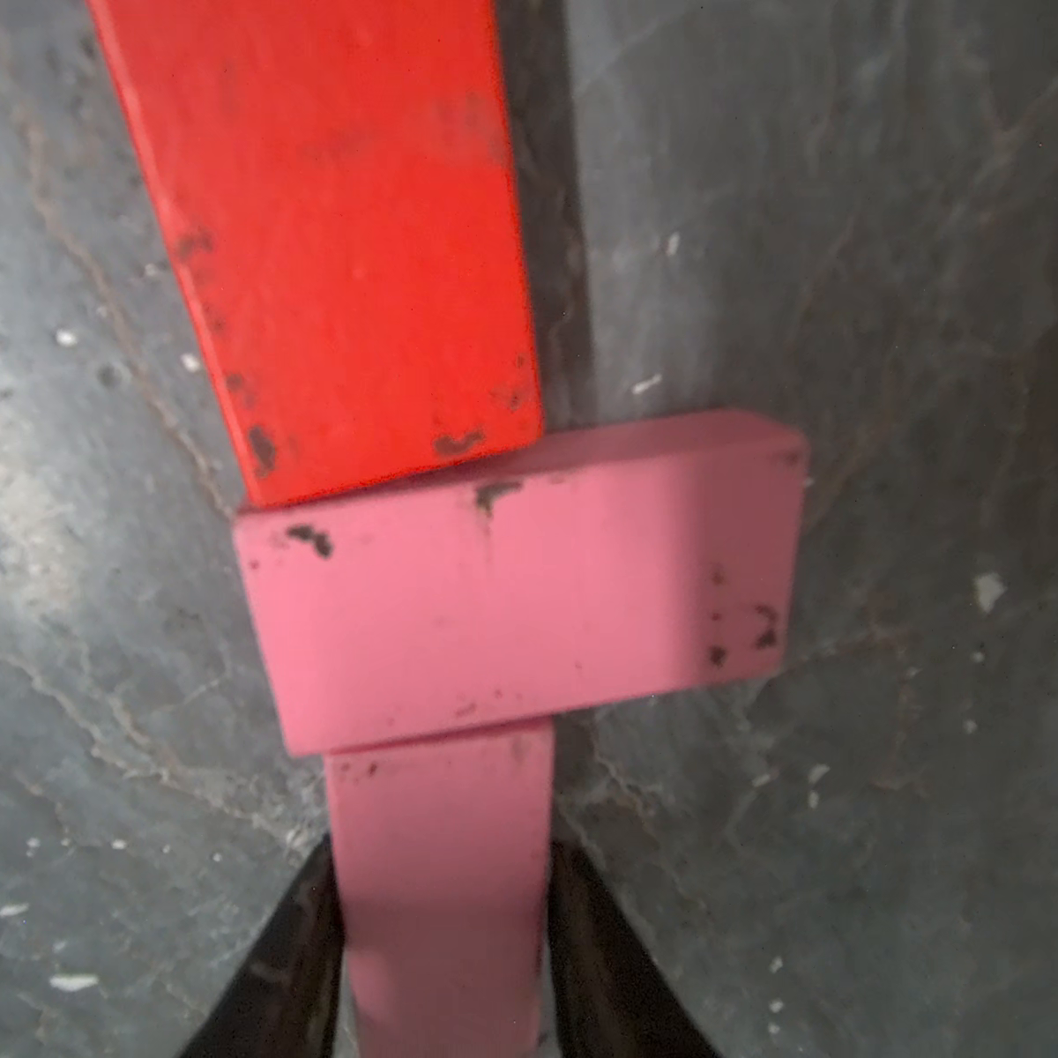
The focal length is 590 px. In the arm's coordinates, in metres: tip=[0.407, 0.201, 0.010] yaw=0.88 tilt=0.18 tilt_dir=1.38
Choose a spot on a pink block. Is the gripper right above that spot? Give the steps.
Pink block: pixel (443, 914)
Where the gripper would land: (459, 869)
Error right in the picture ~ -0.004 m
Error up in the picture ~ 0.008 m (as if seen from straight overhead; perspective puts the point's pixel below the landing spot)
Picture right, in the arm's axes = (cos(yaw), sin(yaw)) = (cos(0.88), sin(0.88)) = (0.637, 0.771)
Picture up, in the arm's axes = (-sin(yaw), cos(yaw)) = (-0.771, 0.637)
Move = error right * picture right + error up * picture up = -0.004 * (0.637, 0.771) + 0.008 * (-0.771, 0.637) = (-0.009, 0.002) m
Goal = tip + move = (0.407, 0.201) + (-0.009, 0.002) = (0.398, 0.203) m
Distance to move = sqrt((-0.009)**2 + 0.002**2) = 0.009 m
Lined up (within 0.02 m)? 0.009 < 0.02, so yes
